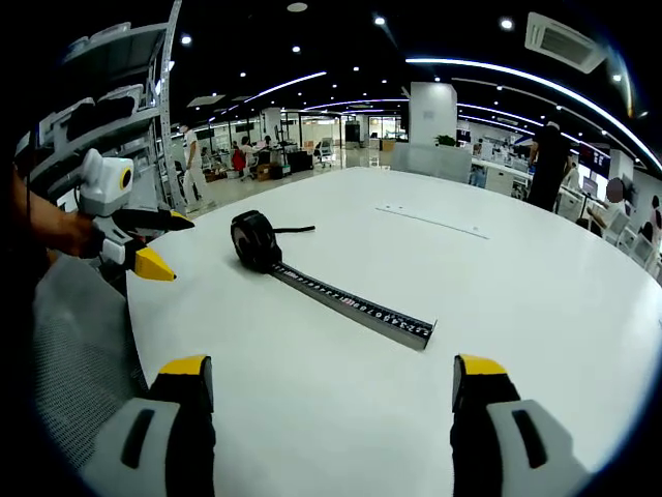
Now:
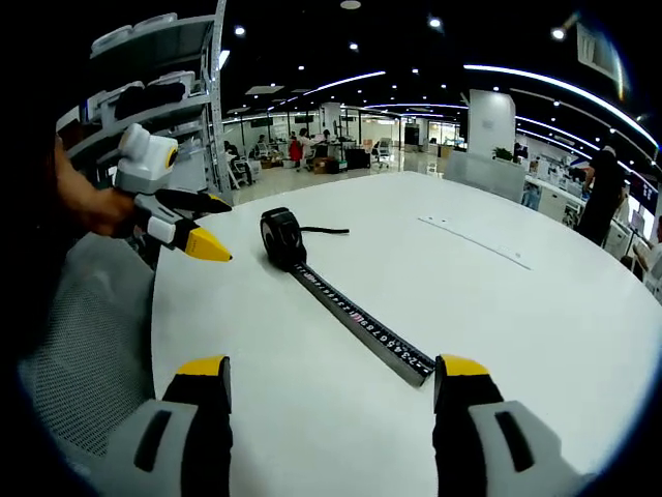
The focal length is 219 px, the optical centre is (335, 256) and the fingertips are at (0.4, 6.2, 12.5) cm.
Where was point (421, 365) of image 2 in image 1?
[420, 330]
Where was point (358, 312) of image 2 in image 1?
[347, 297]
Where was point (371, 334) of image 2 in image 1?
[366, 313]
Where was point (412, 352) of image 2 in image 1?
[408, 321]
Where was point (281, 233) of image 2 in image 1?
[256, 235]
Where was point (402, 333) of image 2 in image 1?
[396, 308]
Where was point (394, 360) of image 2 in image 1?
[392, 331]
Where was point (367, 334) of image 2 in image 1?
[361, 314]
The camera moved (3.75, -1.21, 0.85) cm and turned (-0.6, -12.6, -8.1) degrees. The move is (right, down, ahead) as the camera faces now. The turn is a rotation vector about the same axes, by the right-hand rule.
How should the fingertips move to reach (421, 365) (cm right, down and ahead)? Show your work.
Match in image 1: (420, 330)
Lens distortion: too large to triangulate
Estimated depth ≈ 17.4 cm
Right of the camera ≈ 7.9 cm
Down from the camera ≈ 10.1 cm
Offset = (right, down, depth) - fingertips = (7.9, 10.1, 17.4) - (0.4, 6.2, 12.5) = (7.5, 3.9, 4.9) cm
Between the fingers? no
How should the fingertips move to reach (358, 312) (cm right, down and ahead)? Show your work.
Match in image 1: (347, 297)
Lens distortion: small
Without the rotation = (347, 297) rotated by (0.6, 12.6, 8.1) degrees = (390, 301)
Parallax in x = 390 - 358 = 32 px
Pixels from centre = 390 - 335 = 55 px
Depth = (focal length × move right - pixels from centre × move ahead) / parallax = (219 × 3.75 - 55 × 0.85) / 32 = (821.25 - 46.75) / 32 = 774.5 / 32 = 24.2 cm
Right of the camera = (x - centre x) × depth / focal length = (358 - 335) × 24.2 / 219 = 2.5 cm
Down from the camera = (y - centre y) × depth / focal length = (312 - 256) × 24.2 / 219 = 6.2 cm
Offset = (right, down, depth) - fingertips = (2.5, 6.2, 24.2) - (0.4, 6.2, 12.5) = (2.1, 0.0, 11.7) cm
Between the fingers? no
